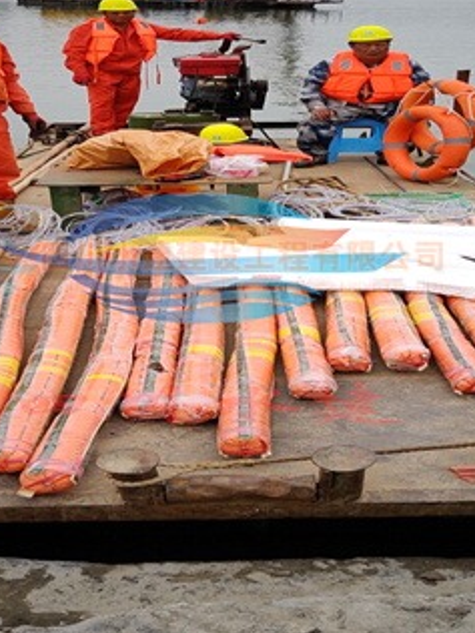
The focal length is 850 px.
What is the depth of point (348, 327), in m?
3.991
